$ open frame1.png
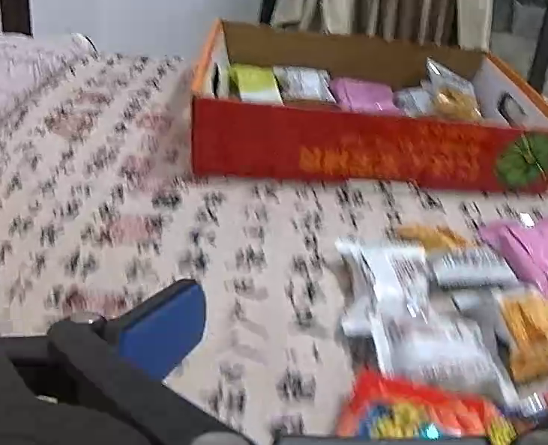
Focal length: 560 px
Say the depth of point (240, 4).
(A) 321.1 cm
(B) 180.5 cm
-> (B)
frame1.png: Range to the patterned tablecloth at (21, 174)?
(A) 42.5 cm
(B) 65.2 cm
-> (A)
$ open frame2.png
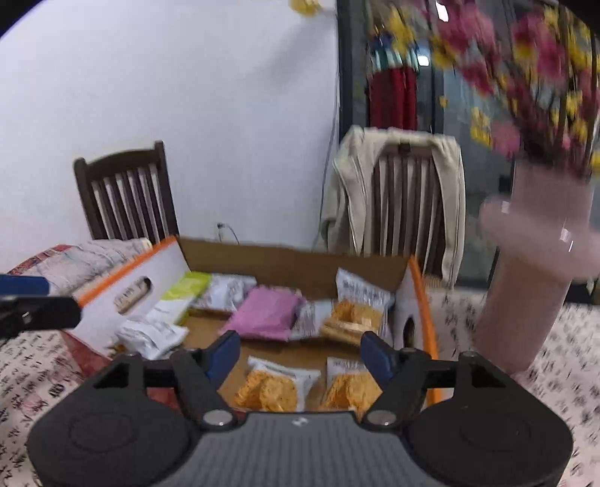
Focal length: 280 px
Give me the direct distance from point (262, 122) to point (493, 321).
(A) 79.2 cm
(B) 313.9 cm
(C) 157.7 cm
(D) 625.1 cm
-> (C)
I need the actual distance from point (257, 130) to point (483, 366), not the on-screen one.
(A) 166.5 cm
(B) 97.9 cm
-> (A)
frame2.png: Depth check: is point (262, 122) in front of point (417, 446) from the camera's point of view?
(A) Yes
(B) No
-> (B)
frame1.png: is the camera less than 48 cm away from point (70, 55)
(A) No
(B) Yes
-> (A)
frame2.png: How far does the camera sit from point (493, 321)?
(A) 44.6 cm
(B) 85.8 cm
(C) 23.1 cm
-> (C)
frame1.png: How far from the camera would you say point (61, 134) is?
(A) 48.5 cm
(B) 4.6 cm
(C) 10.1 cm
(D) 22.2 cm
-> (A)
